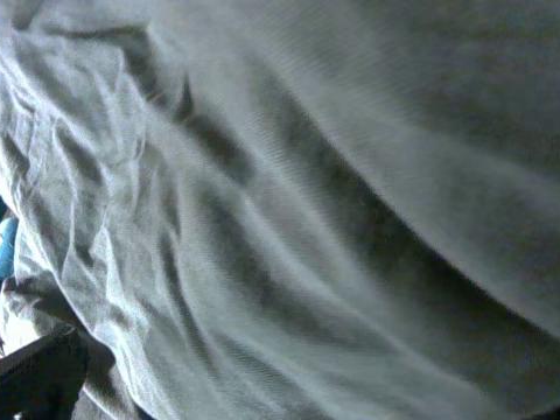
Prompt: From where this photo was taken, how far away is the spot at pixel [183, 399]? Answer in inches.
Response: 3.2 inches.

Prompt: Let me check the distance from the spot at pixel [64, 187] to the spot at pixel [102, 224]. Answer in inches.
Response: 1.1 inches.

Prompt: Report the depth value at the spot at pixel [69, 77]. Answer in inches.
Response: 4.3 inches.

Prompt: depth of the spot at pixel [70, 23]
Answer in inches.
Response: 4.1 inches.

